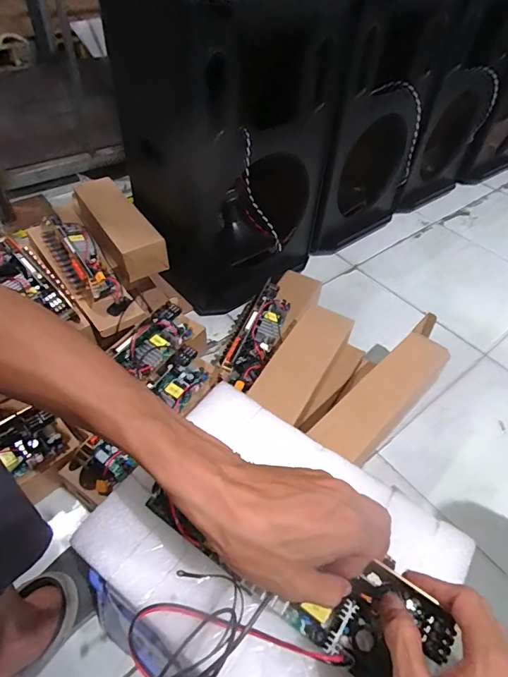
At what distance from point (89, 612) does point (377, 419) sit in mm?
485

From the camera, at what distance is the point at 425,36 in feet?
3.054

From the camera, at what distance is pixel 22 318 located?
281mm

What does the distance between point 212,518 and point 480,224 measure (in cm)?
141.2

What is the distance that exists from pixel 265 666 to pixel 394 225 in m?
1.196

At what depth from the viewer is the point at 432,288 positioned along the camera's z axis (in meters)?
1.087

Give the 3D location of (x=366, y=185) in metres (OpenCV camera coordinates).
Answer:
(0.331, -0.452, 1.224)

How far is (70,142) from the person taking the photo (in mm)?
1354

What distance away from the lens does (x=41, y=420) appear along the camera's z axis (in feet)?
2.093

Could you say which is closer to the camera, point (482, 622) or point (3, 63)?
point (482, 622)

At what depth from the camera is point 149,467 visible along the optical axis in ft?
0.815

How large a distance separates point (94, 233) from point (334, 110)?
0.637 m

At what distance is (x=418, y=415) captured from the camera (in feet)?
2.725

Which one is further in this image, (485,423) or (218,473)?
(485,423)

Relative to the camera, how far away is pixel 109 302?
780 mm

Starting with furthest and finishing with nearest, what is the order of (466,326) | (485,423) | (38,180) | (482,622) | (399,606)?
1. (38,180)
2. (466,326)
3. (485,423)
4. (399,606)
5. (482,622)

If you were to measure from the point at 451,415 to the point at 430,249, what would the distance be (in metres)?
0.557

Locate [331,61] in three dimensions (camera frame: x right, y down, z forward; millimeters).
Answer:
(144, -516, 774)

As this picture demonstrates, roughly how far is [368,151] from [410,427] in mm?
748

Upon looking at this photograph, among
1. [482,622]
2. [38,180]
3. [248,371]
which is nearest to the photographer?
[482,622]

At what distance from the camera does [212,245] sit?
90.8cm

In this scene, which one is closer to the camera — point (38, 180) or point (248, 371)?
point (248, 371)

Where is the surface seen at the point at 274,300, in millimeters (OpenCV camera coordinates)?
(43, -78, 861)
